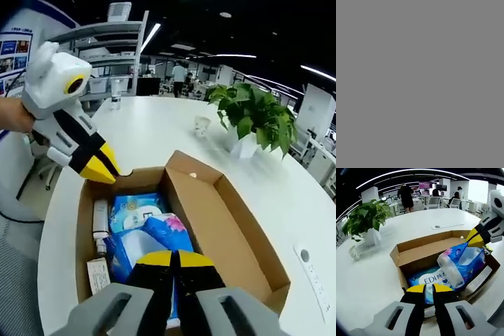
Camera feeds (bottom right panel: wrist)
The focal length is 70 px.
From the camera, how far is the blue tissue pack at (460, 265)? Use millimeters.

About 147 millimeters.

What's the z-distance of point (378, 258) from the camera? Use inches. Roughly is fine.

Maybe 14 inches.

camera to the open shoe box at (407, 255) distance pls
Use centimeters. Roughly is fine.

The depth is 27 centimeters.

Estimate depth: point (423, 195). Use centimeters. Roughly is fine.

269 centimeters, roughly.

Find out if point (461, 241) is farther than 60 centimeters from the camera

no

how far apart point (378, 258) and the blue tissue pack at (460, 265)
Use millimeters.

Just about 388 millimeters.

